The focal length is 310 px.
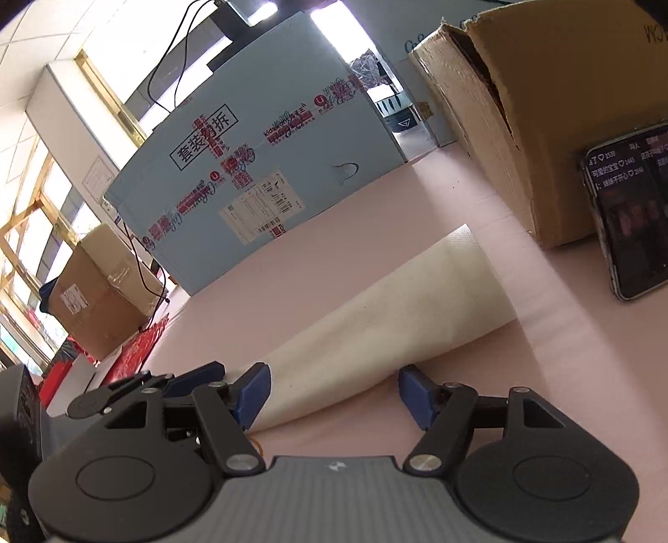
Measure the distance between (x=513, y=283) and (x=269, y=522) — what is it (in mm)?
179

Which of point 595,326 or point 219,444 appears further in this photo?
point 595,326

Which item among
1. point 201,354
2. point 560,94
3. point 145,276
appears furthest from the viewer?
point 145,276

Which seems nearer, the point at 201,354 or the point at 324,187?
the point at 201,354

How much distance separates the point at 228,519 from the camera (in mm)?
39

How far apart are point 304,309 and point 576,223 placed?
0.765 ft

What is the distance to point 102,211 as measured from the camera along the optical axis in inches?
71.02

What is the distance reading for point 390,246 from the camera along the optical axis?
0.925 ft

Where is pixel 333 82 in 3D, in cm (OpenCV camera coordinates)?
(-0.1, -29.2, 35.4)

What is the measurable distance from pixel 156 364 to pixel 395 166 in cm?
48.1

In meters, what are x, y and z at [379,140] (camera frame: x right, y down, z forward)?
(0.064, -0.221, 0.404)

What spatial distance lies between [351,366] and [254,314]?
20.5 centimetres

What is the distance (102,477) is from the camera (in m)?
0.040

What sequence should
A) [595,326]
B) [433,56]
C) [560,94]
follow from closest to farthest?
[560,94], [595,326], [433,56]

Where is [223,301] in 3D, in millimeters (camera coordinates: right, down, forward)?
(-166, 8, 446)

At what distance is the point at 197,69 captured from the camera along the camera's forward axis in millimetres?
2246

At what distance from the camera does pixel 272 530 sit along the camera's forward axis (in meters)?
0.037

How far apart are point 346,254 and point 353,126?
209mm

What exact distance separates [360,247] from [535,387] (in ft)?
0.745

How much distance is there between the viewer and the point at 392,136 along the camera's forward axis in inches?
15.72

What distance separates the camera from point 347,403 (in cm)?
17.8

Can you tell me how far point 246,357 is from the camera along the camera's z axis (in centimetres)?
28.7

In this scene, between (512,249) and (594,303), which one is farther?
(512,249)
